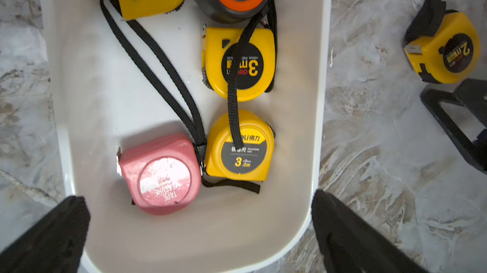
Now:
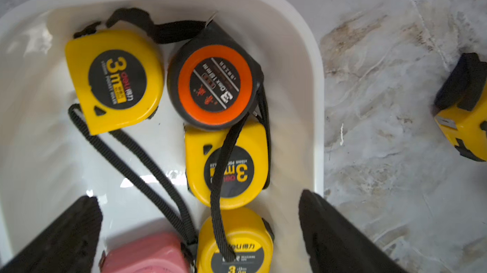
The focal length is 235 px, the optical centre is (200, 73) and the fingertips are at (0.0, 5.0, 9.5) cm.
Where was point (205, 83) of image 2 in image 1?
out of view
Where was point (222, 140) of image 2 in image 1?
[238, 35]
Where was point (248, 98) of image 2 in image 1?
out of view
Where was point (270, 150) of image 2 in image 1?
[277, 53]
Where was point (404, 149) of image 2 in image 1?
[380, 76]
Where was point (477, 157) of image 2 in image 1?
[435, 80]
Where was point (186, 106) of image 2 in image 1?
out of view
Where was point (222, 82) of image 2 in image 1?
out of view
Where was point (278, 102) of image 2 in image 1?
[287, 8]
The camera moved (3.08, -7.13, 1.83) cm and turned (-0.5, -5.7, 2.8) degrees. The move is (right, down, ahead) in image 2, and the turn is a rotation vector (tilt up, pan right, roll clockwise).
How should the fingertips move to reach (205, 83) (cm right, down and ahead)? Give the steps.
Same point in image 1: out of view, so can't triangulate
Depth ≈ 13.7 cm
Right of the camera = (x - centre x) * depth / focal length = (205 - 200) * 13.7 / 235 = 0.3 cm
Down from the camera = (y - centre y) * depth / focal length = (83 - 73) * 13.7 / 235 = 0.6 cm
Offset = (right, down, depth) - fingertips = (0.3, 0.6, 13.7) - (0.0, 5.0, 9.5) = (0.3, -4.4, 4.2) cm
Between the fingers? no
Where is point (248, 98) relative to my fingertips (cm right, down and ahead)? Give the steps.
Same point in image 1: out of view, so can't triangulate
Depth ≈ 14.0 cm
Right of the camera = (x - centre x) * depth / focal length = (248 - 200) * 14.0 / 235 = 2.9 cm
Down from the camera = (y - centre y) * depth / focal length = (98 - 73) * 14.0 / 235 = 1.5 cm
Offset = (right, down, depth) - fingertips = (2.9, 1.5, 14.0) - (0.0, 5.0, 9.5) = (2.9, -3.5, 4.5) cm
Between the fingers? no
